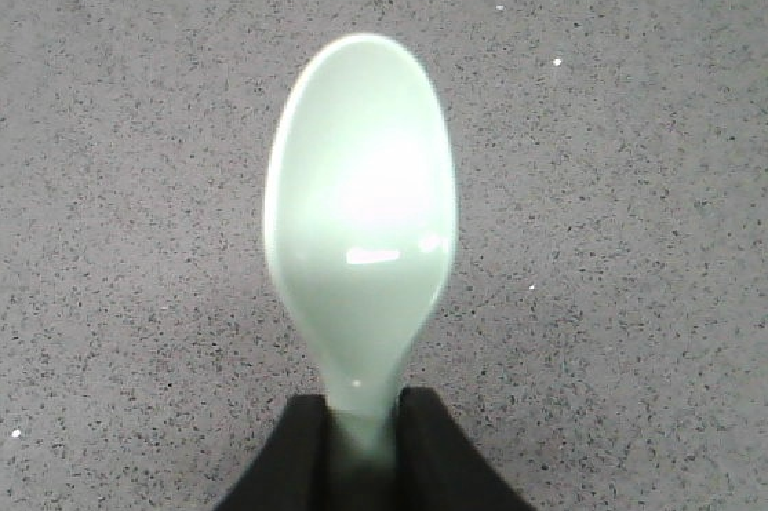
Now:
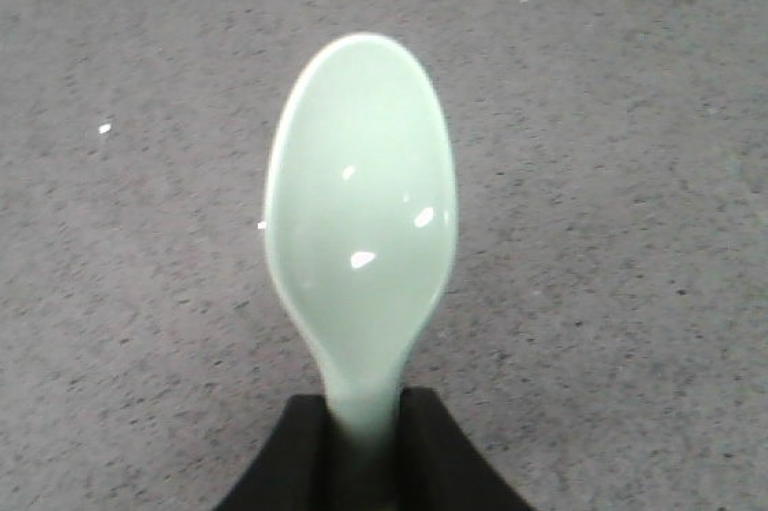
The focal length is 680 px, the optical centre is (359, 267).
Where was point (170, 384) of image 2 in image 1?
[618, 261]
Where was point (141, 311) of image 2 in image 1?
[600, 188]
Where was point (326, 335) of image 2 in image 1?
moved
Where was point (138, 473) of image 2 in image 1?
[576, 326]
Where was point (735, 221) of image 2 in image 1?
out of view
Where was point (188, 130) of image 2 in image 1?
[671, 40]
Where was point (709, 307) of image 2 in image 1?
out of view
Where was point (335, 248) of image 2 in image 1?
moved
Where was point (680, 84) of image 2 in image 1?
out of view
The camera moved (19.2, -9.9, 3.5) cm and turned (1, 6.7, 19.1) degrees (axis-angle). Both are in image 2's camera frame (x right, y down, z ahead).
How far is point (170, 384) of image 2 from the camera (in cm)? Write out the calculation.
In image 1: (618, 261)
Lens distortion: small
With the camera's turn undone = (618, 261) rotated by (-1, -6.7, -19.1) degrees = (518, 204)
Shift in x = 518 - 170 = 348 px
Pixels from centre = 518 - 359 = 159 px
Depth = (focal length × move right - pixels from centre × move ahead) / shift = (680 × 19.2 - 159 × 3.5) / 348 = (13056 - 556.5) / 348 = 12499.5 / 348 = 35.9 cm
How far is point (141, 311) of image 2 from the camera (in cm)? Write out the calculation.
In image 1: (600, 188)
Lens distortion: small
With the camera's turn undone = (600, 188) rotated by (-1, -6.7, -19.1) degrees = (479, 143)
Shift in x = 479 - 141 = 338 px
Pixels from centre = 479 - 359 = 120 px
Depth = (focal length × move right - pixels from centre × move ahead) / shift = (680 × 19.2 - 120 × 3.5) / 338 = (13056 - 420) / 338 = 12636 / 338 = 37.4 cm
